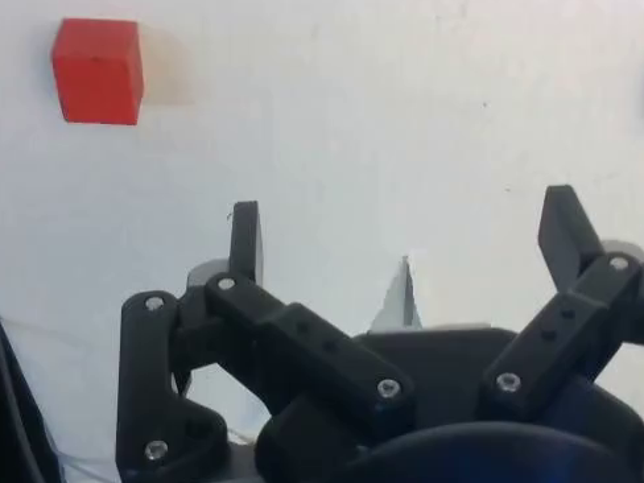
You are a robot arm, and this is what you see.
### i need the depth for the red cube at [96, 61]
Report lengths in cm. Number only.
51.1

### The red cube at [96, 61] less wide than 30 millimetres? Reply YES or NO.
NO

